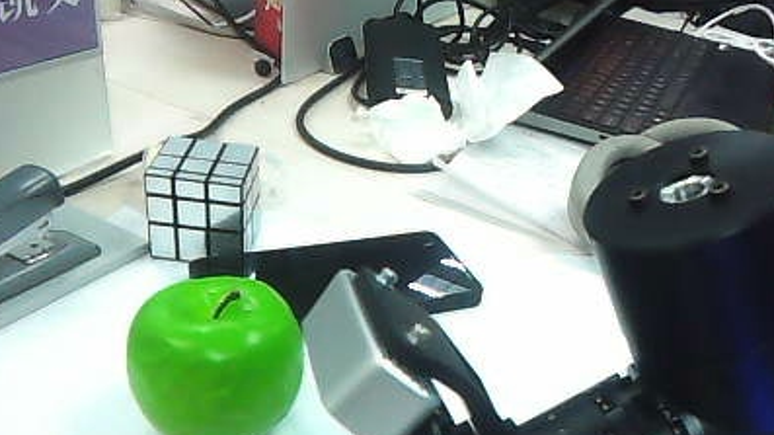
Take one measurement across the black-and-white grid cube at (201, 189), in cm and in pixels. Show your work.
True size ≈ 7.4 cm
Edge pixels: (193, 257), (207, 141)
Size in pixels = √((207 − 193)² + (257 − 141)²) = 117 px
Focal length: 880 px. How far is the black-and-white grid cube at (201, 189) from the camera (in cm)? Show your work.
Distance from the camera = focal length × true size ÷ size in pixels = 880 × 7.4 ÷ 117 = 55.7 cm
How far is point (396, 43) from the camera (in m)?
0.837
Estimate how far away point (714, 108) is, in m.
0.820
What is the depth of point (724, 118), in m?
0.803
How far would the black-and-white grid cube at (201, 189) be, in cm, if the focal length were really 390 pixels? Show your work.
Distance from the camera = focal length × true size ÷ size in pixels = 390 × 7.4 ÷ 117 = 24.7 cm
